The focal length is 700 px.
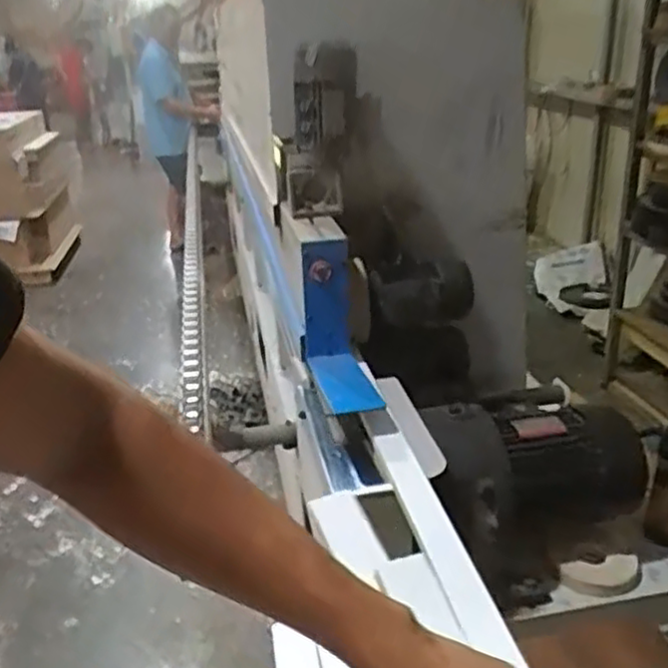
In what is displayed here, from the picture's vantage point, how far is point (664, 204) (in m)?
2.243

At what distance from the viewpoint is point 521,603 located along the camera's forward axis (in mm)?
1114

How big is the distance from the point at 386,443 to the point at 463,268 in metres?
0.465

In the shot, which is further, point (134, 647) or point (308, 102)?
point (134, 647)

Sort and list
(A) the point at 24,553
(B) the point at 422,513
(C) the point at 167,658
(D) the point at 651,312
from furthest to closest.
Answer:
(D) the point at 651,312 → (A) the point at 24,553 → (C) the point at 167,658 → (B) the point at 422,513

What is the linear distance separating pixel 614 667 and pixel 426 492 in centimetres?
28.2

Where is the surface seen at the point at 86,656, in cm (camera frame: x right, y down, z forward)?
(-62.0, 80.7, 174.8)

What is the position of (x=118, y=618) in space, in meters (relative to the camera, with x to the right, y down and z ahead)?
(-0.561, 0.740, 1.816)

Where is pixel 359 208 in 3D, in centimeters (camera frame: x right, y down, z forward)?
(5.2, -25.4, 142.1)

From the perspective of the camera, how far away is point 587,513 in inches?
47.18

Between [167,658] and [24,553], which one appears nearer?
[167,658]

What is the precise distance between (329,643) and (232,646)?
54.46 inches

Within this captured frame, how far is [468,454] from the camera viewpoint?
106.6cm

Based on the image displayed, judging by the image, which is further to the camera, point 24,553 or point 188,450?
point 24,553

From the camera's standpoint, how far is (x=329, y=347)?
119.2cm

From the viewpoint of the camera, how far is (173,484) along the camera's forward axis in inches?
18.57

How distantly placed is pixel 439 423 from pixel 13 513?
5.406ft

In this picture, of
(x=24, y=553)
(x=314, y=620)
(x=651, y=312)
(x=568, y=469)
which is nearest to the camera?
(x=314, y=620)

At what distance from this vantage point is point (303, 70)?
1.208 m

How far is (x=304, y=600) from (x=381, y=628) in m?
0.055

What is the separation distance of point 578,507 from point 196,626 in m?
1.045

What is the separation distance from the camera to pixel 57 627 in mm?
1815

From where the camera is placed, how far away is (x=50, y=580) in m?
1.929
